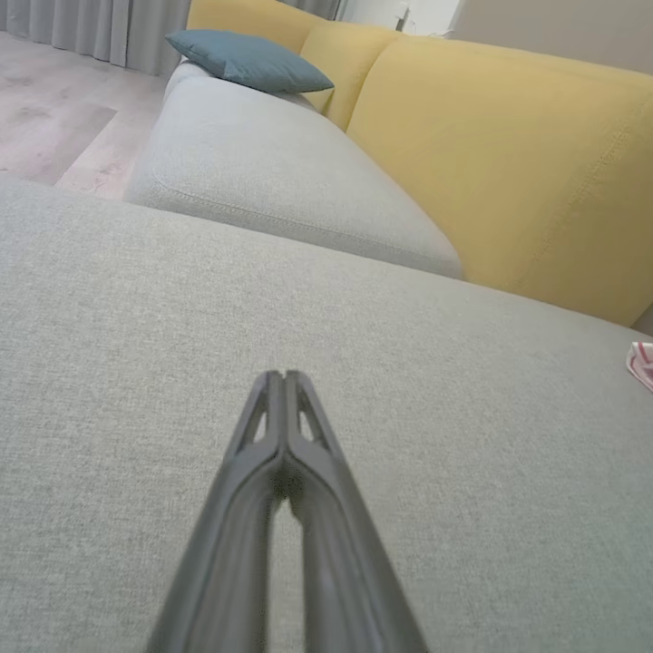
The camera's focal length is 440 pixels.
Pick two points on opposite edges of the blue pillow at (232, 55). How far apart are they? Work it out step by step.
Physical size ~ 66.0 cm
Edges: (167, 35), (332, 86)
Size in the image = sqrt((332 - 167)**2 + (86 - 35)**2) = 173 px
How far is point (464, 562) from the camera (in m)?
0.215
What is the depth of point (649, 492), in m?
0.295
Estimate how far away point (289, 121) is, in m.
1.135
